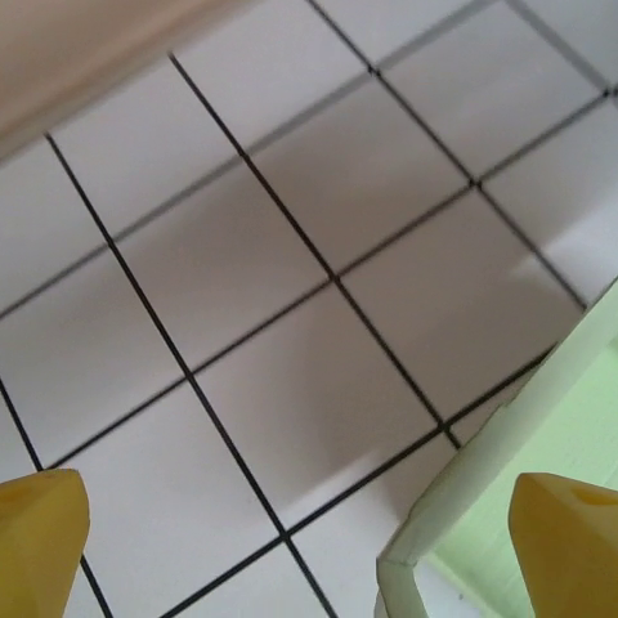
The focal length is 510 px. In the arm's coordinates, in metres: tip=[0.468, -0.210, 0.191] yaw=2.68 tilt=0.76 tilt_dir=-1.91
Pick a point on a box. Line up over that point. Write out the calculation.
Box: pixel (609, 415)
Going straight down, the gripper lands at: (334, 475)
Gap right in the picture ≈ 0.141 m
Gap up in the picture ≈ 0.029 m
Picture right, in the arm's axes = (cos(yaw), sin(yaw)) = (cos(2.68), sin(2.68)) = (-0.895, 0.445)
Picture up, in the arm's axes = (-sin(yaw), cos(yaw)) = (-0.445, -0.895)
Move = gap right × picture right + gap up × picture up = 0.141 × (-0.895, 0.445) + 0.029 × (-0.445, -0.895) = (-0.139, 0.037) m
New position = tip + move = (0.468, -0.210) + (-0.139, 0.037) = (0.329, -0.173) m
Distance to move = √((-0.139)² + 0.037²) = 0.144 m
Lined up before moving (within 0.02 m)? 0.144 ≥ 0.02, so no
